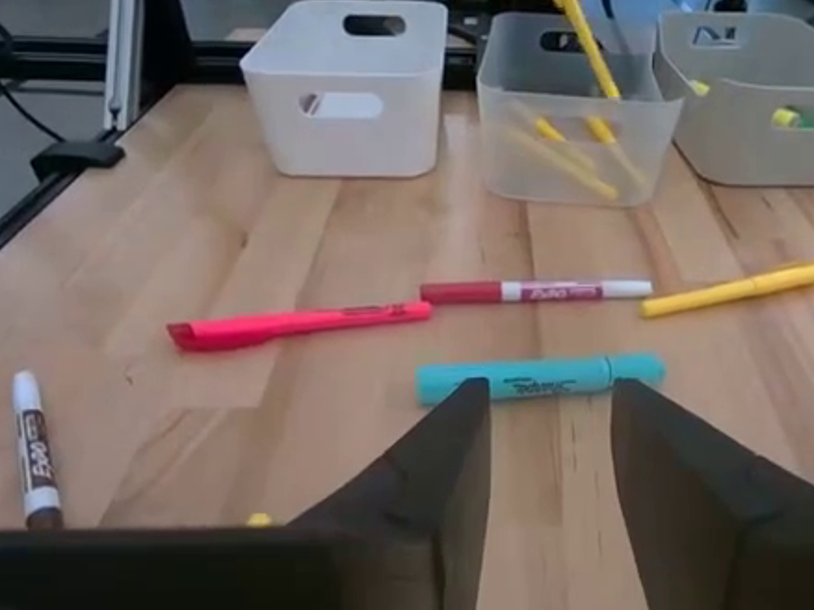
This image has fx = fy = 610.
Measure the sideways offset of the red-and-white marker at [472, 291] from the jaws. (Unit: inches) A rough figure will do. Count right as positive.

-1

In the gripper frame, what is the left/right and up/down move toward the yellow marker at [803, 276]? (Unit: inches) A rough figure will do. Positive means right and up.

[+7, -2]

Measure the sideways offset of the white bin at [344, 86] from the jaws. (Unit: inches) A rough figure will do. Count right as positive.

-4

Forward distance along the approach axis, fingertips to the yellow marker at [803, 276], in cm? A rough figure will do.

25

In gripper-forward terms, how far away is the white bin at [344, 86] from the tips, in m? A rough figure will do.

0.33

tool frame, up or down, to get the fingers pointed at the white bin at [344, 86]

up

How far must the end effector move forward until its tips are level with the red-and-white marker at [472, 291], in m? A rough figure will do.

0.23

